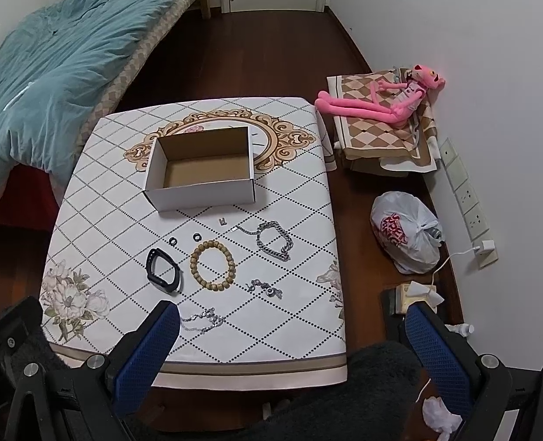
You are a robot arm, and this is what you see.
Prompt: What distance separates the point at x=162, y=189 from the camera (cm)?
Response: 39.4 cm

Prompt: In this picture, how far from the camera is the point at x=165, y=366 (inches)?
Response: 13.3 in

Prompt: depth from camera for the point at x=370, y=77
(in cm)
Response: 95.4 cm

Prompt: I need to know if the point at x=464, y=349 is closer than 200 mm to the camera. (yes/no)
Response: yes

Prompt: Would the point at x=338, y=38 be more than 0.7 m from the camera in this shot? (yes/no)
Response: yes

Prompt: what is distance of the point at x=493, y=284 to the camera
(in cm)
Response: 55.0 cm

